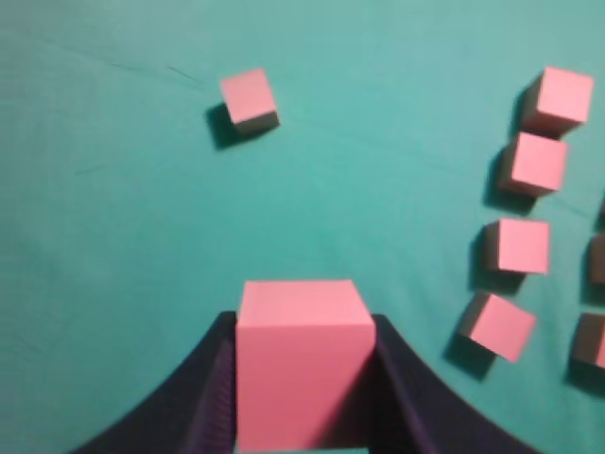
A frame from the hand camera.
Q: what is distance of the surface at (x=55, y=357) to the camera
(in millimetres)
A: 317 mm.
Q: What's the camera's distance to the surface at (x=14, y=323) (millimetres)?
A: The depth is 321 mm.
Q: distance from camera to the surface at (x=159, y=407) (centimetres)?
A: Its depth is about 7.5 cm.
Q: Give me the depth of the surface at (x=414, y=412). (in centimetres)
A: About 7.3 cm.
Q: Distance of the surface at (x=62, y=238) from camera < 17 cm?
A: No.
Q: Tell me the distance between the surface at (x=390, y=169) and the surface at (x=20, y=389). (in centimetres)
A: They're about 29.4 cm apart.
